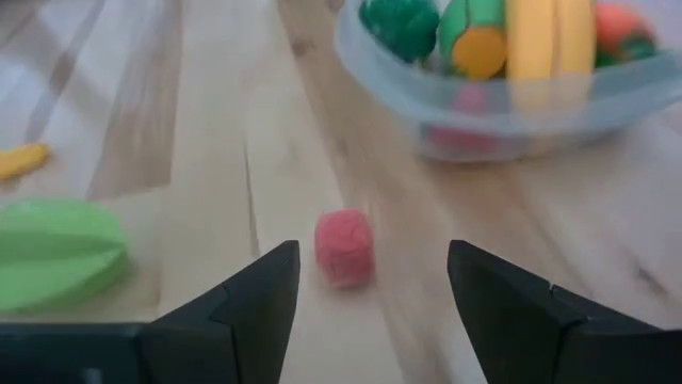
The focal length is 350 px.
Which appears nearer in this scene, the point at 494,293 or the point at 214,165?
the point at 494,293

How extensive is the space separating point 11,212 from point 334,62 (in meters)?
0.20

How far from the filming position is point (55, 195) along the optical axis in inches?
7.51

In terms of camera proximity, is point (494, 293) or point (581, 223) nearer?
point (494, 293)

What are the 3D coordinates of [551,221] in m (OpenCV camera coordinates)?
(0.092, 0.012, 0.152)

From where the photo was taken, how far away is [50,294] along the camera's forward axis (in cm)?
12.5

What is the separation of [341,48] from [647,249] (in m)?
0.17

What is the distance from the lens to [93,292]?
0.14 meters

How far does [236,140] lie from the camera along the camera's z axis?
0.678 ft

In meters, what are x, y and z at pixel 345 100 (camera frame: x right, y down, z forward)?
(0.002, -0.060, 0.222)

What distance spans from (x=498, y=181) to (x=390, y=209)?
2.17 inches

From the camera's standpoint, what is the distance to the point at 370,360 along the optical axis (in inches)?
4.86

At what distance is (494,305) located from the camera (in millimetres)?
80

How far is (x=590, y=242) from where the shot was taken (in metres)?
0.14

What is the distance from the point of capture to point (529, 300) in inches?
2.66

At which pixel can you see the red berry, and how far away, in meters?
(344,248), 0.126 meters

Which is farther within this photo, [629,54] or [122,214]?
[122,214]
